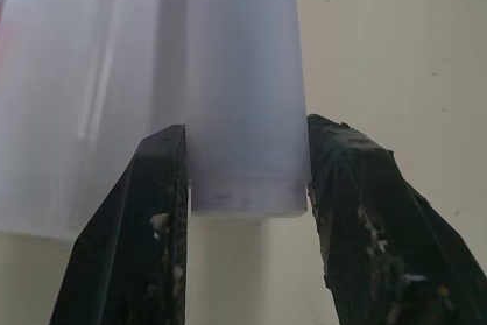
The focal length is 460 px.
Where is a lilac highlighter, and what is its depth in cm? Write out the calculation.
Pixel: (241, 48)
Endpoints: (188, 18), (297, 13)
Apparent size = √((297 − 188)² + (18 − 13)²) = 109 px
Physical size ≈ 2.6 cm
Distance from the camera = focal length × physical size ÷ apparent size = 460 × 2.6 ÷ 109 = 11.0 cm
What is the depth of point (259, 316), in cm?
13.6
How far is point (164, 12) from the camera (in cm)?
14.8
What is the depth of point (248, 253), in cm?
13.8
